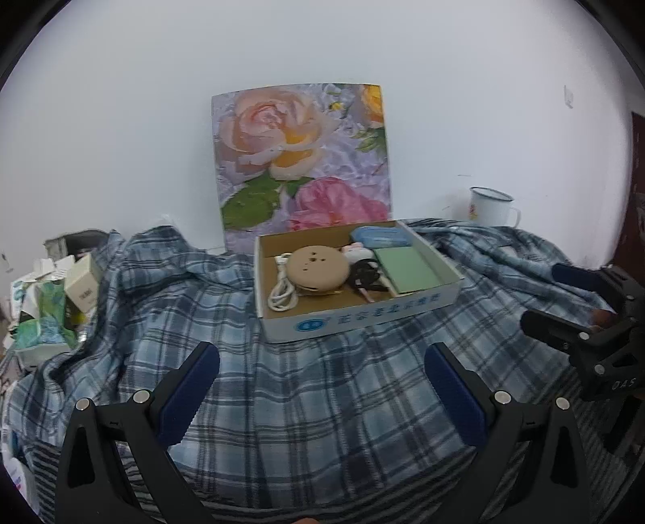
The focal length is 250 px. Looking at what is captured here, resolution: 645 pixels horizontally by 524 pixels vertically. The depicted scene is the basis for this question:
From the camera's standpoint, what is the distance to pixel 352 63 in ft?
1.104

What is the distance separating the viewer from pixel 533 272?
286mm

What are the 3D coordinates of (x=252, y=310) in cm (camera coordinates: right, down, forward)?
(-8.4, 4.7, 29.0)

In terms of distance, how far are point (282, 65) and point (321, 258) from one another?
1.140 ft

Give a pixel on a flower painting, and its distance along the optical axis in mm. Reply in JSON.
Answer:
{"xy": [302, 161], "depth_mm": 372}

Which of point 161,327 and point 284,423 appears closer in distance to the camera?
point 284,423

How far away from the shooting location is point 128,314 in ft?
0.823

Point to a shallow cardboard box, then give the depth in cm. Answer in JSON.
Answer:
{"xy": [358, 318], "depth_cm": 24.5}

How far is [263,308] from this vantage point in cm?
24.2

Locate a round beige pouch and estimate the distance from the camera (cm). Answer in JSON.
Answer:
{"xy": [317, 272], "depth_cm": 29.4}

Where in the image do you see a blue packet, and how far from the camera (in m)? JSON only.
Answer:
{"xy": [381, 236], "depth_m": 0.359}

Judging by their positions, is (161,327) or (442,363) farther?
(161,327)

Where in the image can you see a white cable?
(281,292)

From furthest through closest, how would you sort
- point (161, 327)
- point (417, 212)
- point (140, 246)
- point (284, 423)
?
point (417, 212), point (140, 246), point (161, 327), point (284, 423)

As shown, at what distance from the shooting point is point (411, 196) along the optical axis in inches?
19.75

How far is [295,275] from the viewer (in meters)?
0.289

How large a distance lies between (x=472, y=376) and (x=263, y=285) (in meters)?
0.258

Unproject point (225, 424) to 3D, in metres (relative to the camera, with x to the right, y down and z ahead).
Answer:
(-0.079, 0.123, 0.162)

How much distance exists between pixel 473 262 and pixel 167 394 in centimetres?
39.7

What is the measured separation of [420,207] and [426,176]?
7.4cm

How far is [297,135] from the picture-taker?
35.7 centimetres

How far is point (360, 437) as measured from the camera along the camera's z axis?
0.513 ft
